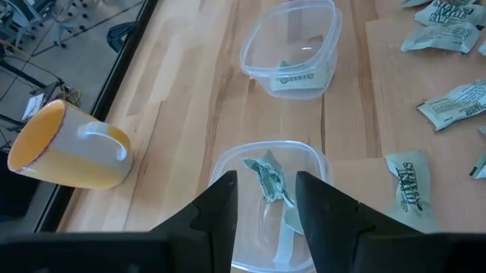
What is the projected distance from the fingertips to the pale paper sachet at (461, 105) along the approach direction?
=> I'd say 7.6 centimeters.
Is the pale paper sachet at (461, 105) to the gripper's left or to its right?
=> Confirmed: right.
